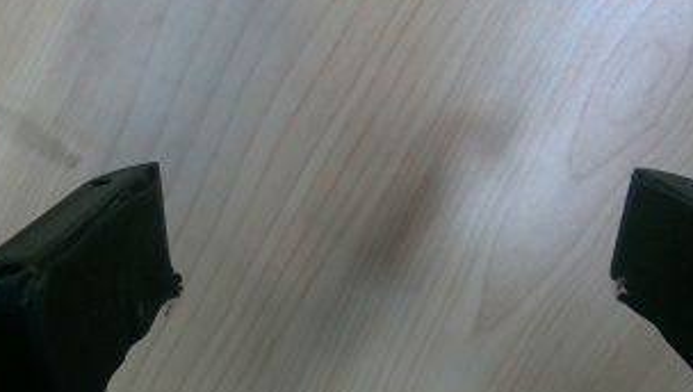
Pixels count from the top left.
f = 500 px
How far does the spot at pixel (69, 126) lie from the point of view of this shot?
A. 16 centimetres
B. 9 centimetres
A. 16 centimetres
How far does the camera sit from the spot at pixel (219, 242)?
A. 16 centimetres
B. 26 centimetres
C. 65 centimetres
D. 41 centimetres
A. 16 centimetres
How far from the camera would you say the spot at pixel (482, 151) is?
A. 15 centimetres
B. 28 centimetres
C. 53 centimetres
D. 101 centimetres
A. 15 centimetres
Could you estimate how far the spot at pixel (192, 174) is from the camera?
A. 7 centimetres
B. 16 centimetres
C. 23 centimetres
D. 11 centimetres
B. 16 centimetres
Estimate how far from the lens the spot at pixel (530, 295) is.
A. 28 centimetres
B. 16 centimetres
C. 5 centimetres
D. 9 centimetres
B. 16 centimetres
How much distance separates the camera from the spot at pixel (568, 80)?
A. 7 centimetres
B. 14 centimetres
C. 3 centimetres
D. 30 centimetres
B. 14 centimetres
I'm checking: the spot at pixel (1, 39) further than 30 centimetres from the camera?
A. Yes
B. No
B. No
